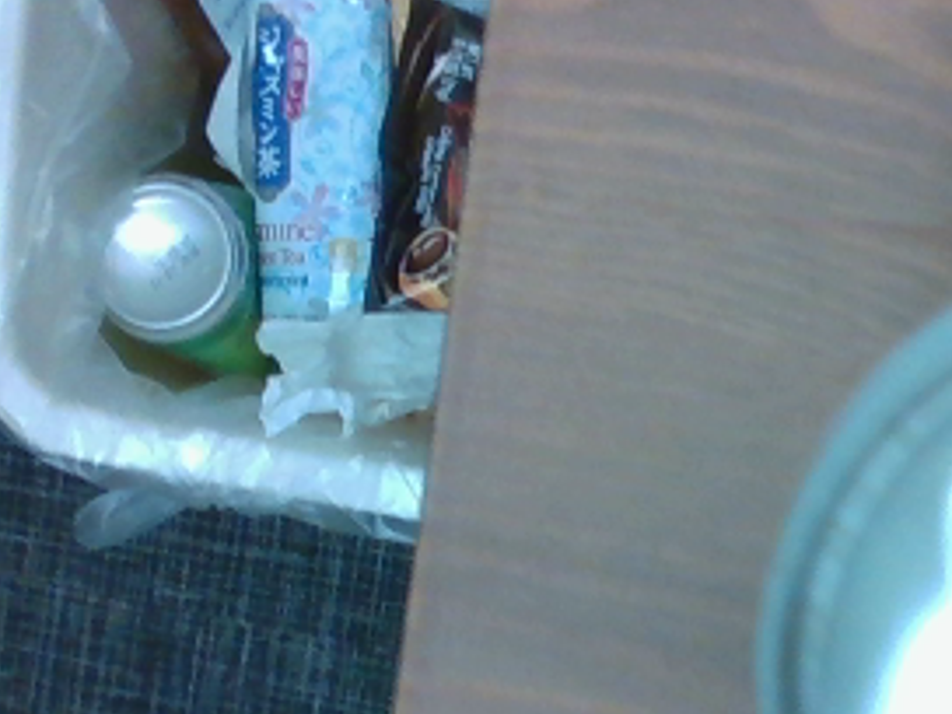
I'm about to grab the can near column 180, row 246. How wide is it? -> 4.9 cm
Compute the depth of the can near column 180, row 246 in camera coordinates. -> 71.8 cm
